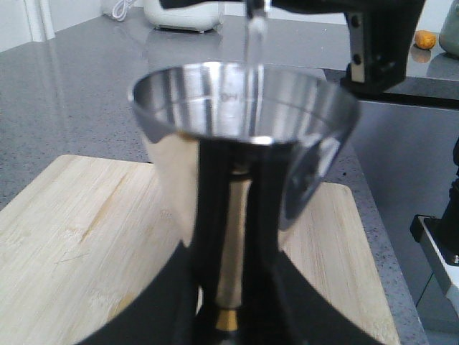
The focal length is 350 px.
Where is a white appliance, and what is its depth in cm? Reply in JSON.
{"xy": [201, 17], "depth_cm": 91.5}
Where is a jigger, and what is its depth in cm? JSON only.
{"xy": [242, 140], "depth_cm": 6.6}
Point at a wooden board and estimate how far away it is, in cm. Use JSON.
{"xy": [88, 233], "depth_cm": 25.7}
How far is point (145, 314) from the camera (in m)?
0.07
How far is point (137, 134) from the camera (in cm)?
43.3
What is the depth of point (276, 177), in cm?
7.0
